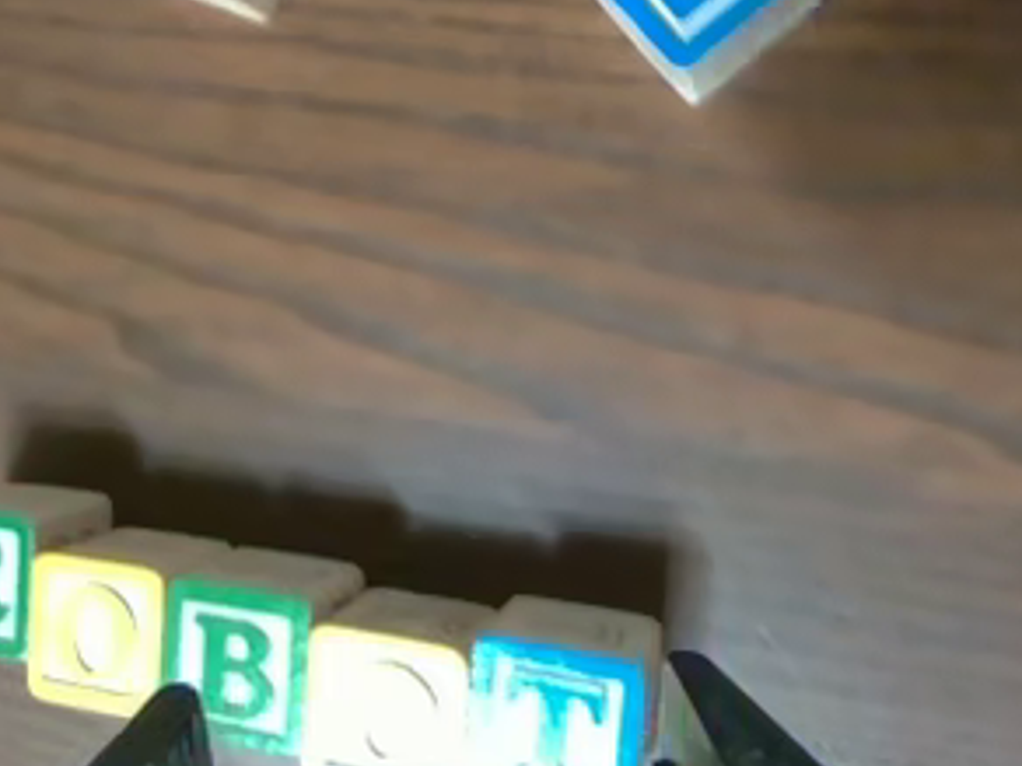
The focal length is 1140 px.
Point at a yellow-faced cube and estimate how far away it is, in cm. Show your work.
Pixel: (106, 578)
Edges: (109, 710), (135, 530)
Size in the image = sqrt((135 - 109)^2 + (710 - 530)^2) = 182 px
Physical size: about 3.6 cm
Depth = focal length * physical size / size in the image = 1140 * 3.6 / 182 = 22.5 cm
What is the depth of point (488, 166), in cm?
22.7
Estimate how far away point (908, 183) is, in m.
0.203
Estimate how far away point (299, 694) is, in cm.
21.0
